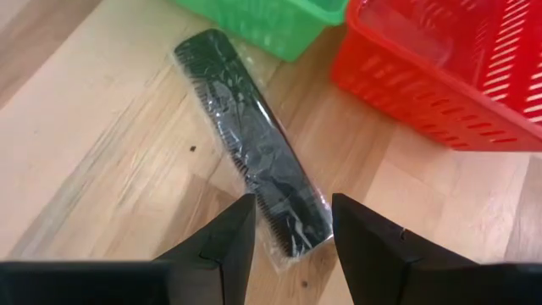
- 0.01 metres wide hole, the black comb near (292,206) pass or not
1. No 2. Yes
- 1. No
